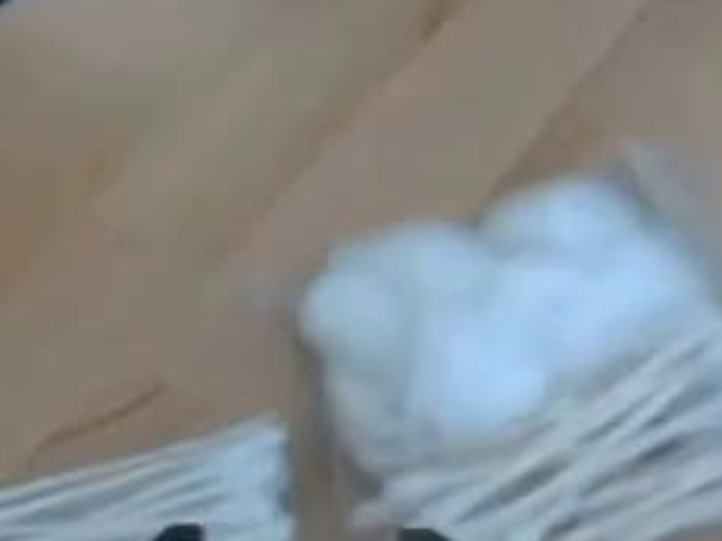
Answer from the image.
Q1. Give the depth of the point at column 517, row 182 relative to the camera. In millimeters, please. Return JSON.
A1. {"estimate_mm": 252}

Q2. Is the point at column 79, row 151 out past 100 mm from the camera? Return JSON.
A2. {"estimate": true}

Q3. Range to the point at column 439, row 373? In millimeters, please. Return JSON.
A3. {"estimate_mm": 183}

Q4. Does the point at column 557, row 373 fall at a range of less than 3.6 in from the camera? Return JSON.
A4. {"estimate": false}

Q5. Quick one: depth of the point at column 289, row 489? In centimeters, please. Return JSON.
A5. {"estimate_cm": 19.7}

